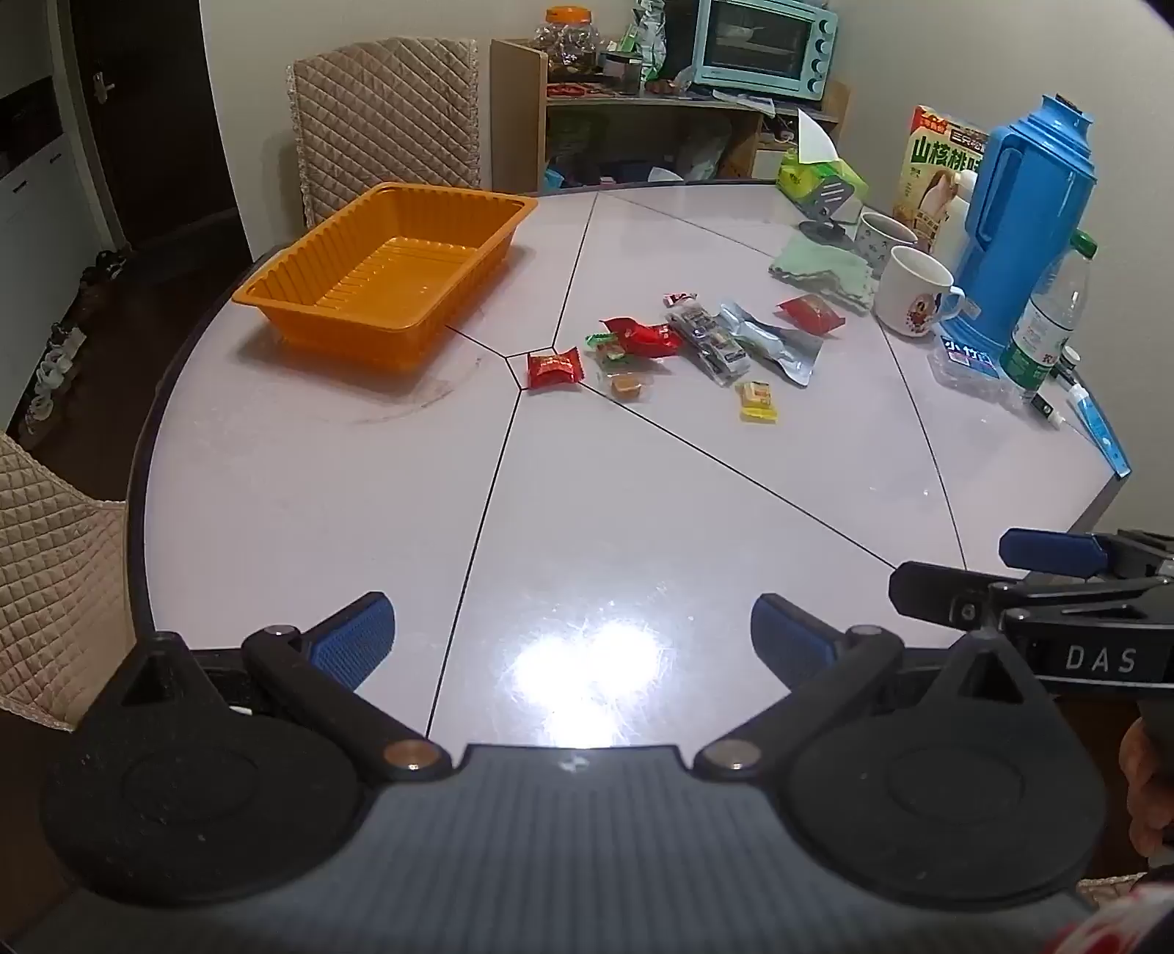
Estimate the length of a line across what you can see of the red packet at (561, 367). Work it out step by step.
Real size ≈ 4.6 cm
Endpoints: (527, 373), (581, 365)
Apparent size = √((581 - 527)² + (373 - 365)²) = 55 px
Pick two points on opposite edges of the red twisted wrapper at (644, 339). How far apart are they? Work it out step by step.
Real size ≈ 6.2 cm
Endpoints: (611, 333), (680, 346)
Apparent size = √((680 - 611)² + (346 - 333)²) = 70 px
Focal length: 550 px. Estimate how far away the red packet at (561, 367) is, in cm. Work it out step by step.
Distance = focal length · real size / apparent size = 550 · 4.6 / 55 = 46.0 cm
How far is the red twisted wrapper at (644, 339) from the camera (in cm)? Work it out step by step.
Distance = focal length · real size / apparent size = 550 · 6.2 / 70 = 48.7 cm
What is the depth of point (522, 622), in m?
0.322
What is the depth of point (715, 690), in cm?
29.7
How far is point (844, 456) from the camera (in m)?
0.422
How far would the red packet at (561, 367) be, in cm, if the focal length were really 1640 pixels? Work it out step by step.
Distance = focal length · real size / apparent size = 1640 · 4.6 / 55 = 137.2 cm
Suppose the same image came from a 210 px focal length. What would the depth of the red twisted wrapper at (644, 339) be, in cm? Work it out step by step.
Distance = focal length · real size / apparent size = 210 · 6.2 / 70 = 18.6 cm
